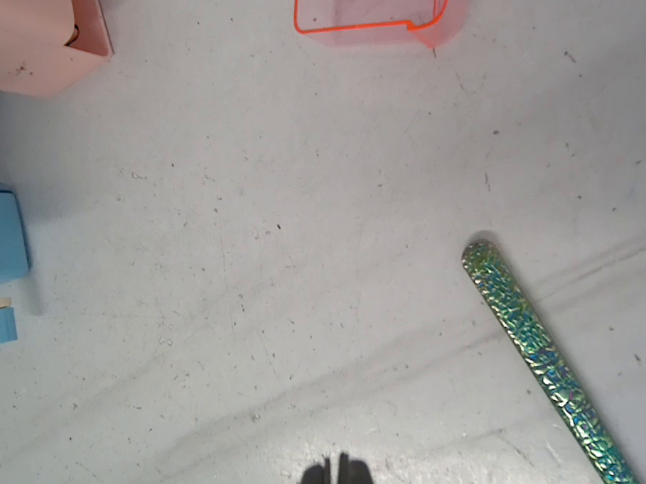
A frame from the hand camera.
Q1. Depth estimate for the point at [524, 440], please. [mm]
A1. 188 mm

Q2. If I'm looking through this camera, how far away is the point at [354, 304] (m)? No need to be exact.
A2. 0.21 m

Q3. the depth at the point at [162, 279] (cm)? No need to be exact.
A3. 26 cm

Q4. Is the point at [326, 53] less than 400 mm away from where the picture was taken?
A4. yes

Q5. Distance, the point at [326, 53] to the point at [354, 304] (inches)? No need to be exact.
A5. 4 in

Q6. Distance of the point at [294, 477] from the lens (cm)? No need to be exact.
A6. 23 cm

